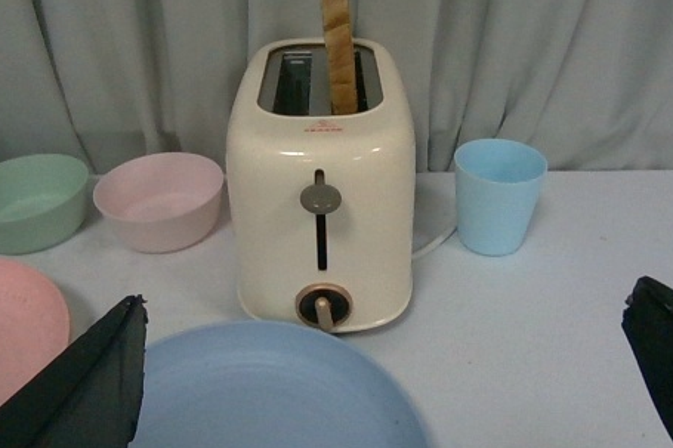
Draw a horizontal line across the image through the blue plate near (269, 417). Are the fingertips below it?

no

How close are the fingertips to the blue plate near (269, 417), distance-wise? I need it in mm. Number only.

302

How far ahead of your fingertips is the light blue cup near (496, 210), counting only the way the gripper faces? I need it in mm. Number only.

320

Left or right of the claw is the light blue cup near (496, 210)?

right

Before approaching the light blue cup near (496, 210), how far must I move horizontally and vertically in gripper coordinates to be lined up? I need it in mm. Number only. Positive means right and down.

138, 200

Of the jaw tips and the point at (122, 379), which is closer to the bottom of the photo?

the point at (122, 379)

